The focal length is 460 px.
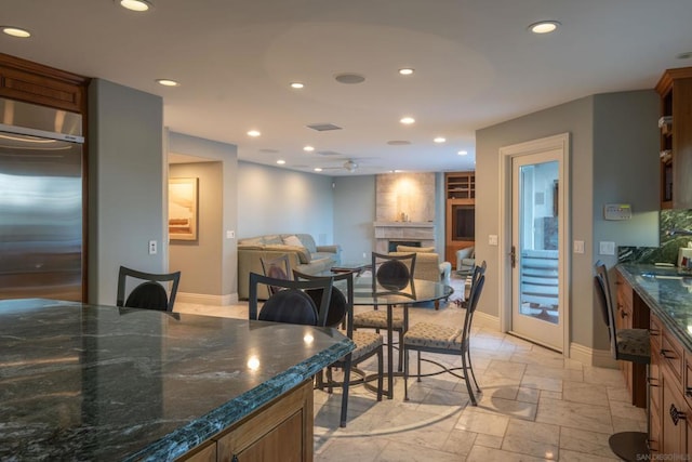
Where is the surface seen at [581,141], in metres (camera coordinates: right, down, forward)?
(2.19, -0.84, 4.27)

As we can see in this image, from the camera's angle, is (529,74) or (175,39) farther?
(529,74)

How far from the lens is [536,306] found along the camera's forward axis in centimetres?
497

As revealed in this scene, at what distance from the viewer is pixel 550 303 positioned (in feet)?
15.6

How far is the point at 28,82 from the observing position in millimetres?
3359

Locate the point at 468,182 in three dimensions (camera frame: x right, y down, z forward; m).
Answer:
(3.01, -1.19, 11.23)

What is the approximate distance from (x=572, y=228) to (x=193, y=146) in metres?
4.78

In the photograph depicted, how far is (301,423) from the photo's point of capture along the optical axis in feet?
4.47

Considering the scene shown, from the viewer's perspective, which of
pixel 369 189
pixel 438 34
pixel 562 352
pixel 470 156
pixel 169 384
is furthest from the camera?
pixel 369 189

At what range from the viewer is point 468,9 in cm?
242

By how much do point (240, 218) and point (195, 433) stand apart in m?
7.94

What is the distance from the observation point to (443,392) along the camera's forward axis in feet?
11.6

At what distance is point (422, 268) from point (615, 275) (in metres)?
2.73

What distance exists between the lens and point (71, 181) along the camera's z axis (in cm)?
356

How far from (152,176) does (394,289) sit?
238 centimetres

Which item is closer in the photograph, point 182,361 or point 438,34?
point 182,361

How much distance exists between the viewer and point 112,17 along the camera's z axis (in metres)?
2.54

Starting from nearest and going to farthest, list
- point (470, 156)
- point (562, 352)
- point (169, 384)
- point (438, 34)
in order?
point (169, 384) < point (438, 34) < point (562, 352) < point (470, 156)

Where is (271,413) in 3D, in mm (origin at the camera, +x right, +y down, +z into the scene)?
(-197, 486, 1218)

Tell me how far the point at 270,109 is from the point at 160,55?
1.58 metres

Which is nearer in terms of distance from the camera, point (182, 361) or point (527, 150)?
point (182, 361)

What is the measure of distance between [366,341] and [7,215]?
265 cm

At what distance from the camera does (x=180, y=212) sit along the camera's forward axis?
7086mm
